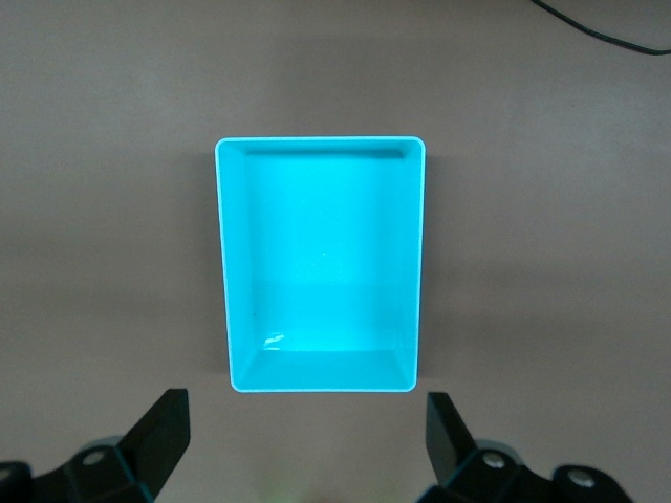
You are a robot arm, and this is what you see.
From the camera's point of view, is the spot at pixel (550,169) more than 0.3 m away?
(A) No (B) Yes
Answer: (B) Yes
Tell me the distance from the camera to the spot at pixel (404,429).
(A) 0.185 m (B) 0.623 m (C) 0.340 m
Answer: (B) 0.623 m
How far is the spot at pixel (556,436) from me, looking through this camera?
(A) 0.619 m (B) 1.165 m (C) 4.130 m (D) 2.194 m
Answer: (A) 0.619 m
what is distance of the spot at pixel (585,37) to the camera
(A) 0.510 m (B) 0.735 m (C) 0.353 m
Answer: (A) 0.510 m
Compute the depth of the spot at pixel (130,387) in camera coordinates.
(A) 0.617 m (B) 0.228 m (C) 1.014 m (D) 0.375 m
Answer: (A) 0.617 m
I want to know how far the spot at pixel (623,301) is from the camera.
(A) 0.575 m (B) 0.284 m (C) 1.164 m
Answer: (A) 0.575 m
